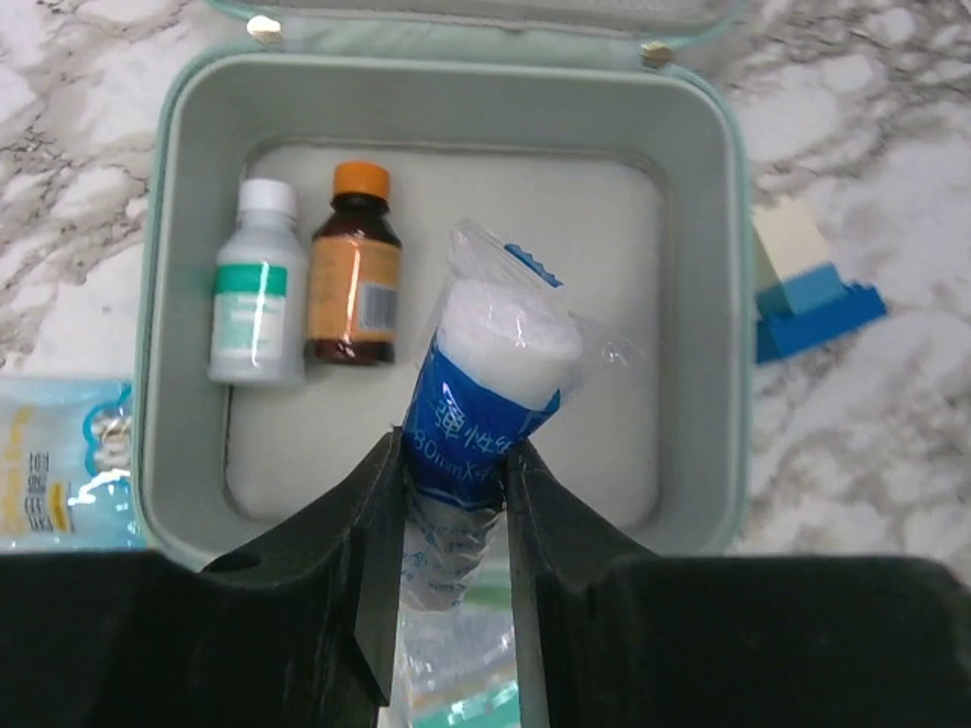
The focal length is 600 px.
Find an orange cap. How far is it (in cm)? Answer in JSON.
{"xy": [361, 179], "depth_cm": 29.2}
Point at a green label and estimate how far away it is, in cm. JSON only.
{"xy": [255, 304], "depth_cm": 27.6}
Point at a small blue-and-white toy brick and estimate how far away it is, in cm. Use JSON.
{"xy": [804, 281], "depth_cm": 30.9}
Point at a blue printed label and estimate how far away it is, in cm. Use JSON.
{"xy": [468, 420], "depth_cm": 12.6}
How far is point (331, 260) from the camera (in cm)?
28.2
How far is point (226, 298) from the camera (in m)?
0.276
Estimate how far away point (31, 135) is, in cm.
32.8
